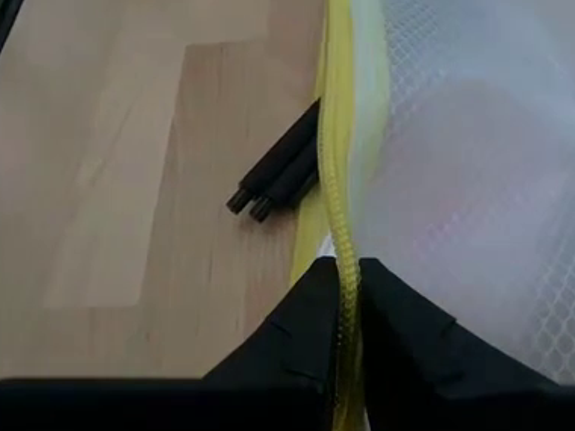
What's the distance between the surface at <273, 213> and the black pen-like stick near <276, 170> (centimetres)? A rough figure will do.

~2 cm

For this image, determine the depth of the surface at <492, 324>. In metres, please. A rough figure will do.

Depth: 0.15 m.

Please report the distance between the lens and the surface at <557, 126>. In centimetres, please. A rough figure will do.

Roughly 17 cm.

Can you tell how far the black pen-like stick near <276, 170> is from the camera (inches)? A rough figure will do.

Estimated at 8 in.

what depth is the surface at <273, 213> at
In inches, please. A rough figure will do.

Close to 8 in.

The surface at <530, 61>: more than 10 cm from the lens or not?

Yes

